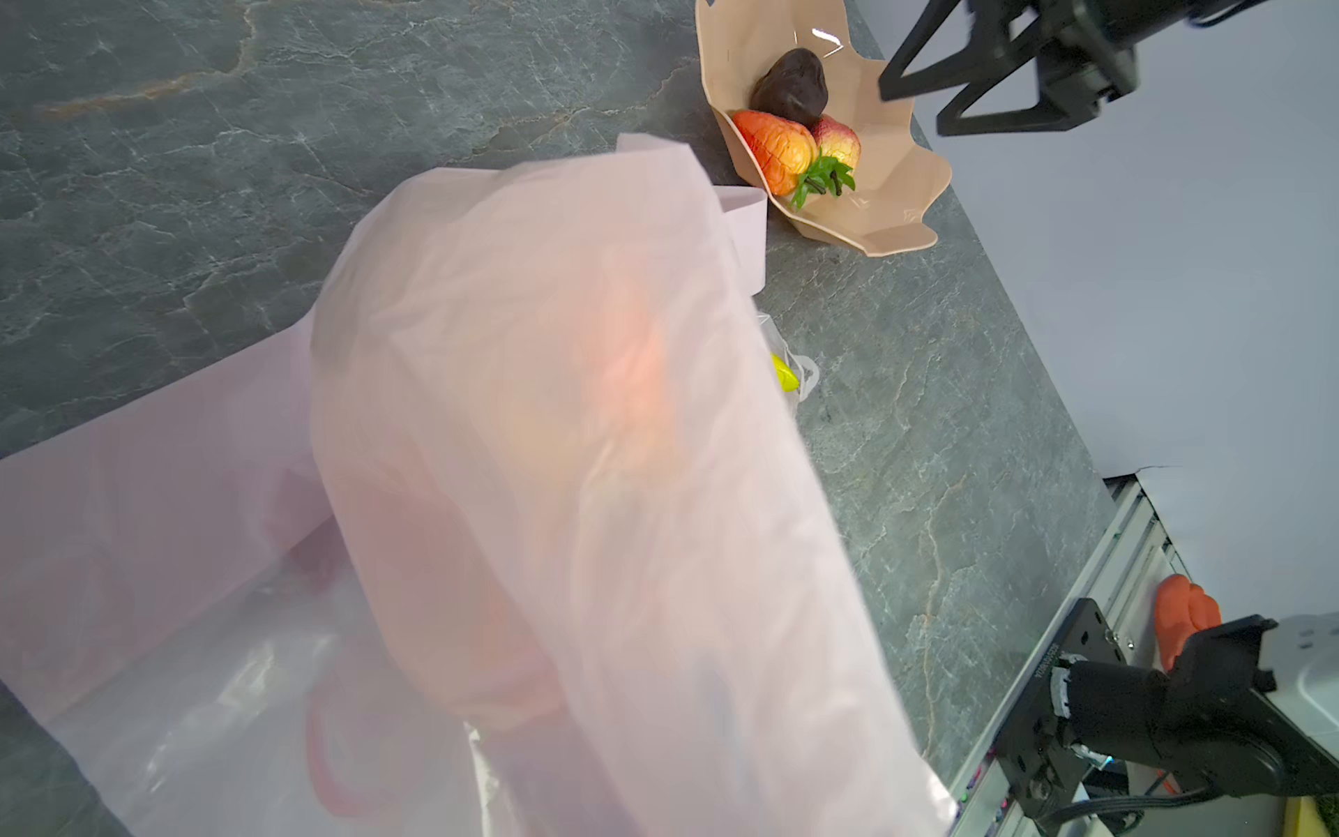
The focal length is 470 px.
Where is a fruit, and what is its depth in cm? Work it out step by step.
Position in the image: (788, 91)
Edge pixels: (765, 74), (828, 95)
Size in the image = √((828 - 765)² + (95 - 74)²) = 66 px
Real size ≈ 5.4 cm
Depth = focal length · real size / size in the image = 470 · 5.4 / 66 = 38.5 cm
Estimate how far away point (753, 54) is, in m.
0.398
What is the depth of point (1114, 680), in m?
0.353
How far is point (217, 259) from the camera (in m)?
0.216
